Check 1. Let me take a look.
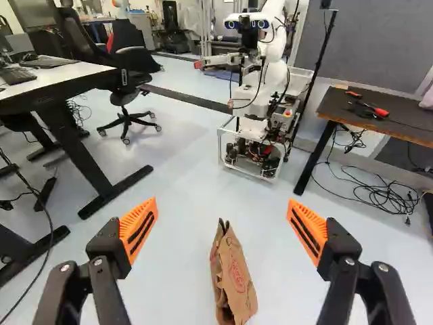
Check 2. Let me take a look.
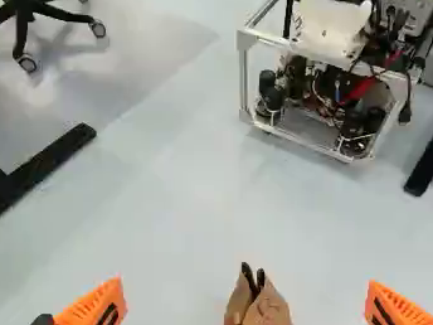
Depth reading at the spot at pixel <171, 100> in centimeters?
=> 138.2 cm
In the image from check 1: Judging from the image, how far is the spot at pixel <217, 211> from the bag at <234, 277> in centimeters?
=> 49.9 cm
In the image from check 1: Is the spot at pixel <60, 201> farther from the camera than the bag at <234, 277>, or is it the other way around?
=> the spot at pixel <60, 201>
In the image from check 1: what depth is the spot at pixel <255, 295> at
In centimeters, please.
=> 74.0 cm
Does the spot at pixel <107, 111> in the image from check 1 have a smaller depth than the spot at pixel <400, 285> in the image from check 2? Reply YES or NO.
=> NO
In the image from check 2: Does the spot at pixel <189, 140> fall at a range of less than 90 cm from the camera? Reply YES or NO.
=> NO
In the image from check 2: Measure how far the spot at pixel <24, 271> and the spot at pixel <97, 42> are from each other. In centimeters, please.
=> 118.8 cm
